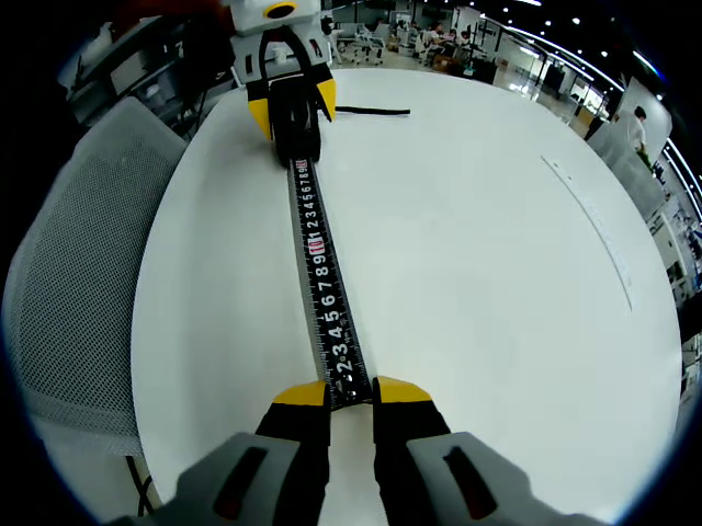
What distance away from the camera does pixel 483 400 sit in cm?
12.1

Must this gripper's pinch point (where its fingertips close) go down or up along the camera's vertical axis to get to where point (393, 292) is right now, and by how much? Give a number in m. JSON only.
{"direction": "up", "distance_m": 0.048}

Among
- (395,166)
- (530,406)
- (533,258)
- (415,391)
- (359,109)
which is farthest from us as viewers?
(359,109)

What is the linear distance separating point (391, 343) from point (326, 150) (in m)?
0.208

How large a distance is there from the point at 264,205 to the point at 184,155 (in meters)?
0.227

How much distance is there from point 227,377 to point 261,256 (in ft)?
0.305

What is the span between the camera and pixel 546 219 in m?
0.197

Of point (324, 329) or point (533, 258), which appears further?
point (533, 258)

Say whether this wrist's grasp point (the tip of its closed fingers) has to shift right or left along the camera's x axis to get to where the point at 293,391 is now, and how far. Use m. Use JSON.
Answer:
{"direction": "left", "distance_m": 0.030}

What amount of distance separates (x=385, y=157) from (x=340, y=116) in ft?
0.394

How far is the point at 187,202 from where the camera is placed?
20.1 cm

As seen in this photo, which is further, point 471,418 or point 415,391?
point 471,418

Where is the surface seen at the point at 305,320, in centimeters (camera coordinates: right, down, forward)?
(-3.2, 3.2, 14.6)

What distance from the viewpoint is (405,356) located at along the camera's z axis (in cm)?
13.7

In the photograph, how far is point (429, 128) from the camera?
0.265 meters

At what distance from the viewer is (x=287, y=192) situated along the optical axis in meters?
0.200

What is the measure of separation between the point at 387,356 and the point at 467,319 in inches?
2.47

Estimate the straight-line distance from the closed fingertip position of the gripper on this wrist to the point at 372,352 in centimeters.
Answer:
1.8

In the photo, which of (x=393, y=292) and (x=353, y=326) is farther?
(x=393, y=292)

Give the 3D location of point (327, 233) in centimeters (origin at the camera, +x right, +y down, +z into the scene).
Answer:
(-2.0, -2.7, 16.2)

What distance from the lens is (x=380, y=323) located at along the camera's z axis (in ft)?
0.480

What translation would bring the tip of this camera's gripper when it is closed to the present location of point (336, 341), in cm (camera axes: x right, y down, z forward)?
(-1.5, -2.2, 0.1)

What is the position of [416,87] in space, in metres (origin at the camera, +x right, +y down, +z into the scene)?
(0.130, -0.393, 0.365)

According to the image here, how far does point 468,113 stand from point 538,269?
0.326 metres

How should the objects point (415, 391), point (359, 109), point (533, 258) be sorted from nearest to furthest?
1. point (415, 391)
2. point (533, 258)
3. point (359, 109)

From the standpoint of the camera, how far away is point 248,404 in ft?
0.391

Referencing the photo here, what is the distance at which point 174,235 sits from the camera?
0.592 ft
